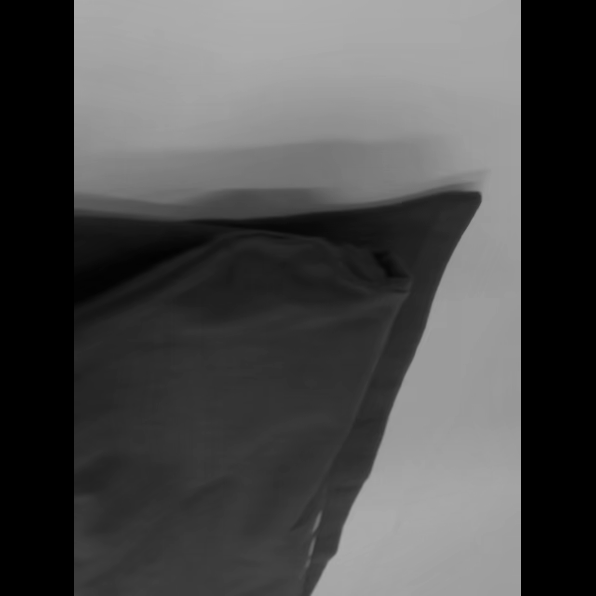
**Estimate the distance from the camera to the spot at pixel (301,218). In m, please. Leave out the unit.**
0.253

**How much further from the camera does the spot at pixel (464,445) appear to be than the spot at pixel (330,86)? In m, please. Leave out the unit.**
0.253

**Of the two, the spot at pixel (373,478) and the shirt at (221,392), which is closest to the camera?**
shirt at (221,392)

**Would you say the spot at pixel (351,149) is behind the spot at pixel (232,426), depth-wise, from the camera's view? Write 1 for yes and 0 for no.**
0

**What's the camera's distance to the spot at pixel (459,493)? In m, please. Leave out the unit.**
0.534

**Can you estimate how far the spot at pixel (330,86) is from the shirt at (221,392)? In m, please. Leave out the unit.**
0.166

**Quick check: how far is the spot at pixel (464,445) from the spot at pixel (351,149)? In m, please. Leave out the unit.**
0.319

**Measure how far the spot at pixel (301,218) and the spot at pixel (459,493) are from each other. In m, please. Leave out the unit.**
0.388

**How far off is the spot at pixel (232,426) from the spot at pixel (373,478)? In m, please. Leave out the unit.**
0.172

